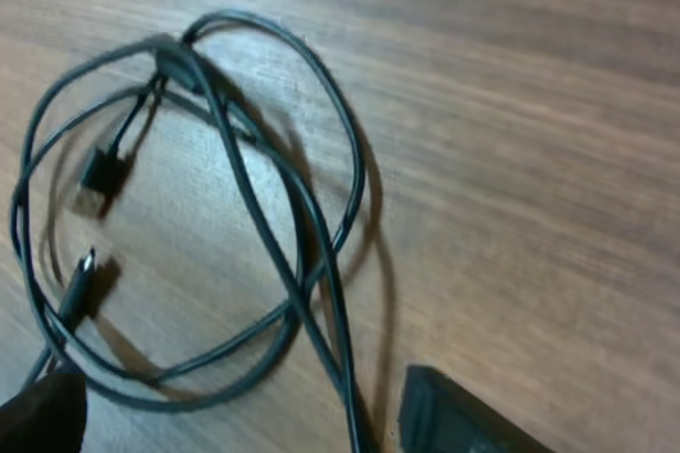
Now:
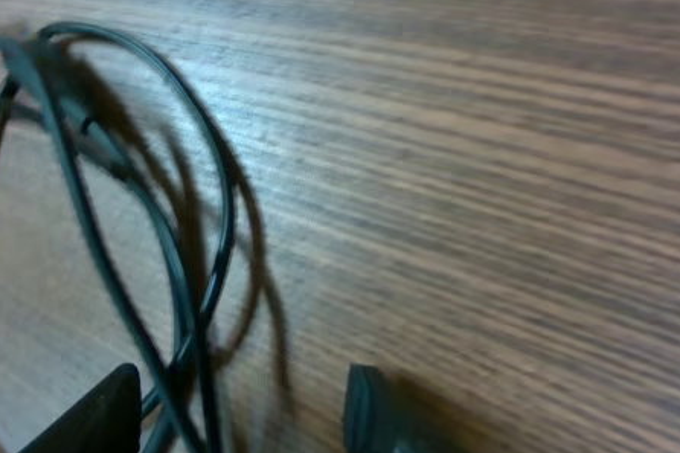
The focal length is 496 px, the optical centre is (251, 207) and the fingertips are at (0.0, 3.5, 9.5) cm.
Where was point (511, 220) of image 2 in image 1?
[585, 185]
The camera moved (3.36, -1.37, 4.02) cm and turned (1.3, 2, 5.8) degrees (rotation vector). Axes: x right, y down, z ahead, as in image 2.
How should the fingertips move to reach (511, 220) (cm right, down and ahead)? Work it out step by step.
Same point in image 1: (585, 185)
Lens distortion: small
With the camera's turn undone = (585, 185) rotated by (-1.3, -2, -5.8) degrees = (557, 165)
Shift in y = 165 - 220 = -55 px
Pixels from centre = 165 - 207 = -42 px
Depth = (focal length * move down - pixels from centre * move ahead) / shift = (496 * (-1.37) - (-42) * 4.02) / (-55) = (-679.52 - (-168.84)) / (-55) = -510.68 / (-55) = 9.3 cm
Right of the camera = (x - centre x) * depth / focal length = (511 - 251) * 9.3 / 496 = 4.9 cm
Down from the camera = (y - centre y) * depth / focal length = (220 - 207) * 9.3 / 496 = 0.2 cm
From the fingertips = (right, down, depth) - fingertips = (4.9, 0.2, 9.3) - (0.0, 3.5, 9.5) = (4.9, -3.3, -0.2) cm
Between the fingers? no
